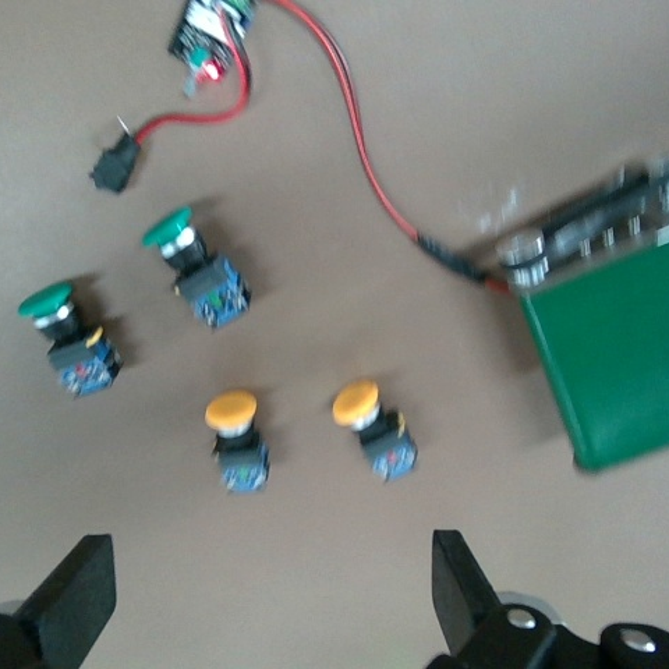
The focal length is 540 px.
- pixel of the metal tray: not found
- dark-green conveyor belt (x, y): [641, 347]
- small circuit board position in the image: [211, 35]
